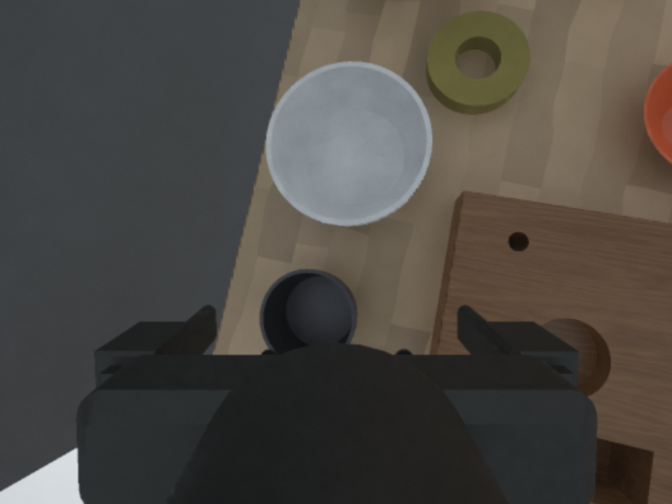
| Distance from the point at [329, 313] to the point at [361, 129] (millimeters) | 142 |
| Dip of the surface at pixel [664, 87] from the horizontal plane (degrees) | 49 |
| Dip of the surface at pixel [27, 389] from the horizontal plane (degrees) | 90 |
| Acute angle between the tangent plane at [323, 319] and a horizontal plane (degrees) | 0 |
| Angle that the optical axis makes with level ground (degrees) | 81 |
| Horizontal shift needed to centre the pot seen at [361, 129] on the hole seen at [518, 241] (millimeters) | 125 |
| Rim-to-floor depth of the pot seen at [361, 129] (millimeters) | 44 |
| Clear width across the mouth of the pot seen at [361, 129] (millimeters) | 105 |
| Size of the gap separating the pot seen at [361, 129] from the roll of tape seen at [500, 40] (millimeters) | 23 |
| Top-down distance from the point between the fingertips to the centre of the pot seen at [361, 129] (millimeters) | 105 |
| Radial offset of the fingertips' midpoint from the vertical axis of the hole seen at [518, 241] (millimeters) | 103 |
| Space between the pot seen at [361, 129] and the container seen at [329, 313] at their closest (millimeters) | 31 |
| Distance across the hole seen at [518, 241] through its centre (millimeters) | 12 |
